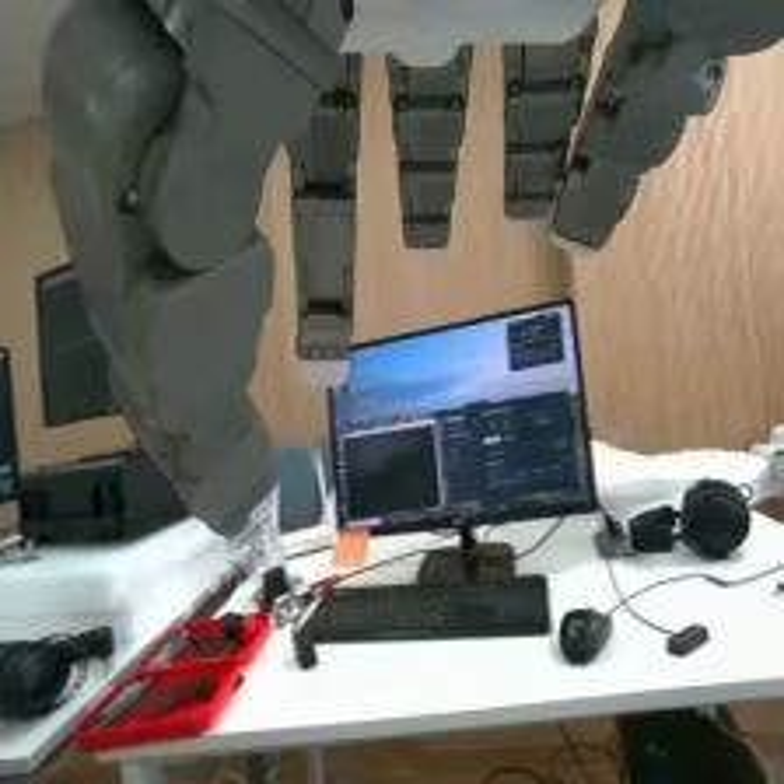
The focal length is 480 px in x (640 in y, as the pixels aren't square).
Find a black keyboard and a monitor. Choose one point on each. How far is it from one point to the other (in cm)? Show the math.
Black keyboard: pixel (519, 607), depth ≈ 81.6 cm
Monitor: pixel (467, 425), depth ≈ 102.1 cm
Gap across the image ≈ 23.1 cm
Depth gap = 102.1 − 81.6 = 20.5 cm
Distance = √(gap across the image² + depth gap²) = √(23.1² + 20.5²) = 30.9 cm
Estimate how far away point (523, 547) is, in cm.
109.3
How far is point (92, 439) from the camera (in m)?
3.047
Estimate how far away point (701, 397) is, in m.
2.366
